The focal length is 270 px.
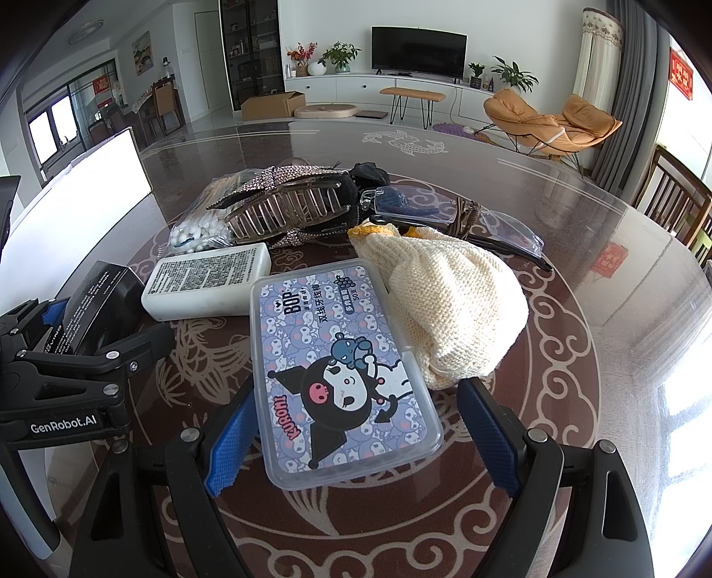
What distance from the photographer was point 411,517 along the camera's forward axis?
0.275 ft

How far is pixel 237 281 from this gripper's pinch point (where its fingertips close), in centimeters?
8.1

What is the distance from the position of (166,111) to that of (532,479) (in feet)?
14.55

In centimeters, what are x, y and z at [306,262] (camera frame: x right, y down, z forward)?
(-3.3, -2.6, 16.3)

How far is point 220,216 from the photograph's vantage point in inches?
6.04

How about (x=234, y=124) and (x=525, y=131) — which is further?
(x=234, y=124)

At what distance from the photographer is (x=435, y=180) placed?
0.24 meters

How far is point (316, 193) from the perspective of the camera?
138 mm

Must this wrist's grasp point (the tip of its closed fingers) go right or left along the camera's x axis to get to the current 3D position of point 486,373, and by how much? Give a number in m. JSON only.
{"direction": "right", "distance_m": 0.048}

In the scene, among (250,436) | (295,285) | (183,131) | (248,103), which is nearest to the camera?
(250,436)

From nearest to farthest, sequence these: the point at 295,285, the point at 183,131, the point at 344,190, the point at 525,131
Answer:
the point at 295,285
the point at 344,190
the point at 525,131
the point at 183,131

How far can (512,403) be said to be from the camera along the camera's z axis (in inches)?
4.40

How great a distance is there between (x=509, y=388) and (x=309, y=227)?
0.14 metres

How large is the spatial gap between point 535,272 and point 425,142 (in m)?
0.24

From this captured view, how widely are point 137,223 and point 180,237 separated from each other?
0.15 meters

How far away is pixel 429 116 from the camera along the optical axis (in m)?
1.84

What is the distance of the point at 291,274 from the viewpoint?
0.368 ft

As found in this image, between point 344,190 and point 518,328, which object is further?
point 344,190

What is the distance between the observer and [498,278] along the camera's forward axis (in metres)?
0.10

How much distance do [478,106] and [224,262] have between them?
253.3 centimetres

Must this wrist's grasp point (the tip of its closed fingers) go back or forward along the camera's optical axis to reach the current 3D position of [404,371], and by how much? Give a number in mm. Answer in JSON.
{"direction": "back", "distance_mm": 42}

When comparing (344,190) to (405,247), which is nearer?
(405,247)

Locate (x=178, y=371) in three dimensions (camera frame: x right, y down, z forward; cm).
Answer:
(-9.6, 3.4, 12.0)

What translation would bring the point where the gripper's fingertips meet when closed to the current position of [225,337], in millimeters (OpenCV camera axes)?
(-73, -20, 5)

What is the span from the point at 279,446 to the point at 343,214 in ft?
0.39

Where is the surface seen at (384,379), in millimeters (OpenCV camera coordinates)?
(8, 24, 86)

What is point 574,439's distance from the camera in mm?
96
